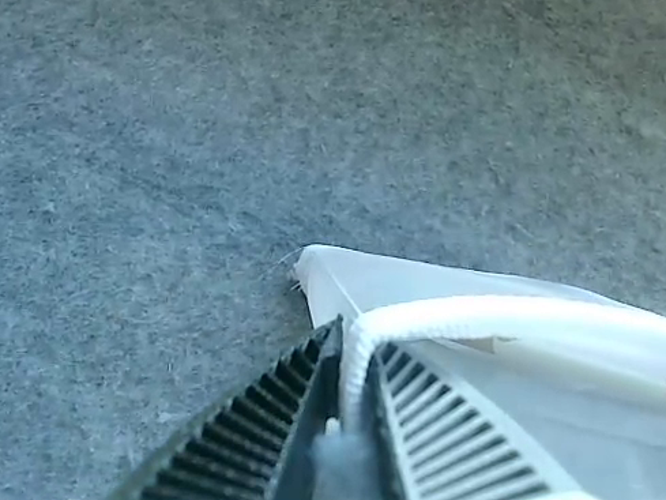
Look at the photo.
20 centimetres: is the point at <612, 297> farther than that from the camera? Yes
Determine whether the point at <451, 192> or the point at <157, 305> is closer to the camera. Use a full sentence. Of the point at <451, 192> and the point at <157, 305>, nearest the camera position is the point at <157, 305>.
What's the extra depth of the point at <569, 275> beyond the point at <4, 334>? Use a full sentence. How much farther the point at <569, 275> is than the point at <4, 334> from the camera: 5.1 centimetres.
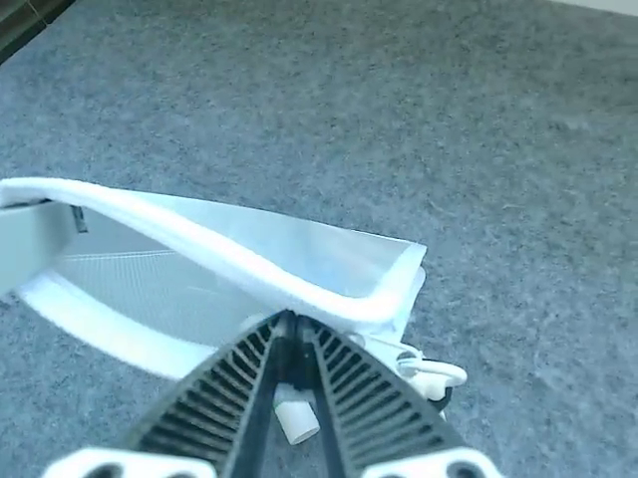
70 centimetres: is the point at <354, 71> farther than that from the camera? No
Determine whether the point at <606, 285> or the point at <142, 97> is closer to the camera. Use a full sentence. Of the point at <606, 285> and the point at <142, 97>, nearest the camera position is the point at <606, 285>.
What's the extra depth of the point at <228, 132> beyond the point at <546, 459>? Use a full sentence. How much farther the point at <228, 132> is than the point at <546, 459> from the camera: 17.5 centimetres.
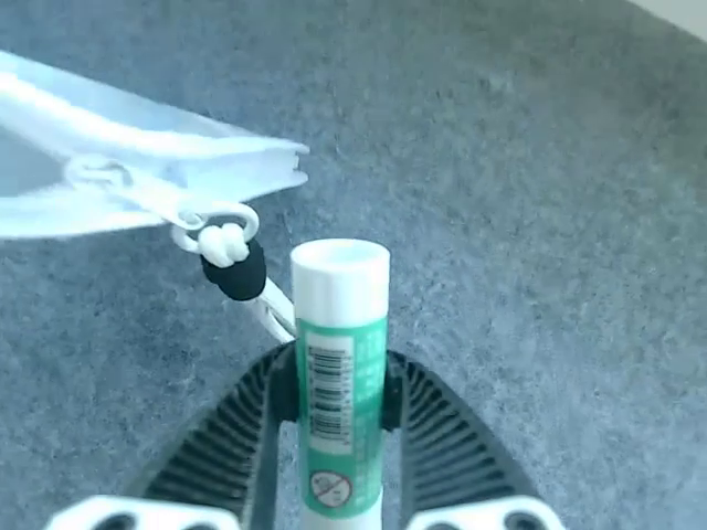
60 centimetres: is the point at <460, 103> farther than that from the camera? No
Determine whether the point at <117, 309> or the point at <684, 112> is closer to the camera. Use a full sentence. Of the point at <117, 309> and the point at <684, 112>, nearest the camera position is the point at <117, 309>.
